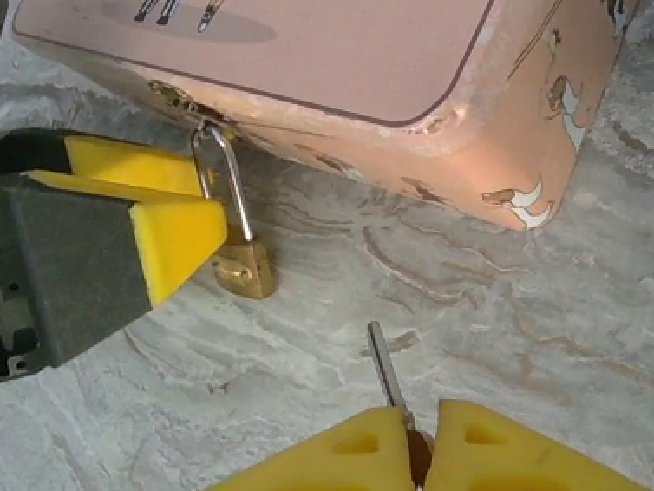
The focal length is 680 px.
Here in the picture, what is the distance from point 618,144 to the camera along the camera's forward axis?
22.3 centimetres

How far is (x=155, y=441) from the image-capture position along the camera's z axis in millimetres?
304

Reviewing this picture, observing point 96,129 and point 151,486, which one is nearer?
point 151,486

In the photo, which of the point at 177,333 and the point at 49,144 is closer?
the point at 49,144

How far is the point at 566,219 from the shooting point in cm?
22.6

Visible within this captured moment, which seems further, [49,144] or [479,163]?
[49,144]

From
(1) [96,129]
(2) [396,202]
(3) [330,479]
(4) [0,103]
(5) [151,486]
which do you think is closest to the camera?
(3) [330,479]

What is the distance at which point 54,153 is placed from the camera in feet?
0.945

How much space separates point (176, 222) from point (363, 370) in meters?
0.087

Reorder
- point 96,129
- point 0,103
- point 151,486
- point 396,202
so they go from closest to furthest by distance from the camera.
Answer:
point 396,202
point 151,486
point 96,129
point 0,103

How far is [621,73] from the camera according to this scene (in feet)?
0.753

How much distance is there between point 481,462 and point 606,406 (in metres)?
0.147

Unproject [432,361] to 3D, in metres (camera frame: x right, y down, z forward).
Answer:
(0.038, 0.041, 0.240)

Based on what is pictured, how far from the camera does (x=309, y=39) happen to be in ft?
0.660

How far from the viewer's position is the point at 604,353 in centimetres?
20.7

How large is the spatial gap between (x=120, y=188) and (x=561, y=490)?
19.7 cm

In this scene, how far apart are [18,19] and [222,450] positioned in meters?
0.206

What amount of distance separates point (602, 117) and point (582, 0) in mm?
50

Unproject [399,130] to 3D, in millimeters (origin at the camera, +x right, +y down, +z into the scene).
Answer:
(19, -30, 173)

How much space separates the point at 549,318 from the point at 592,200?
4.3 centimetres

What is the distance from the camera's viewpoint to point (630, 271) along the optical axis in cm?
20.9

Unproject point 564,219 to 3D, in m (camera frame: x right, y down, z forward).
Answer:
(0.082, -0.009, 0.227)

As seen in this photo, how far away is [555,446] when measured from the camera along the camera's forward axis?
0.252 ft
